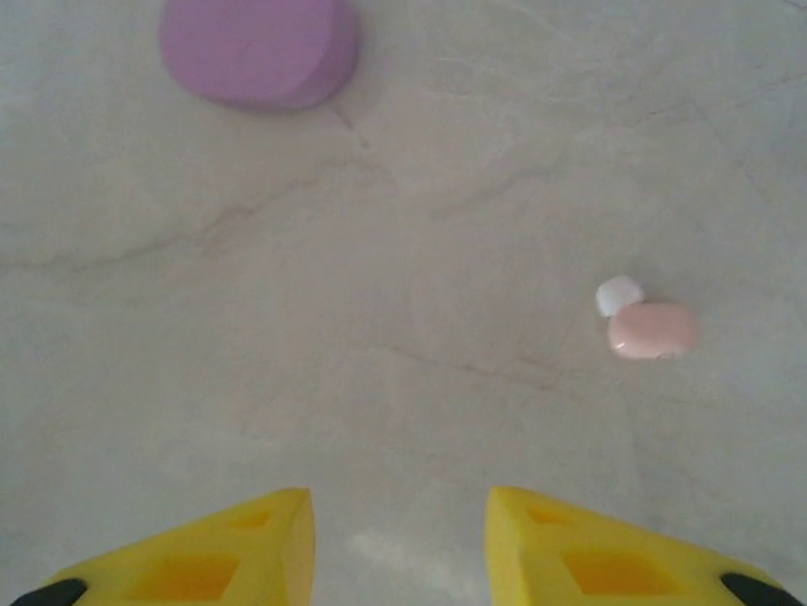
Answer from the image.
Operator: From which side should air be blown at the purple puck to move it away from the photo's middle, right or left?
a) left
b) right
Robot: b) right
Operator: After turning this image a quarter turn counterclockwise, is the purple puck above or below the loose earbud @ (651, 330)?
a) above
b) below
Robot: b) below
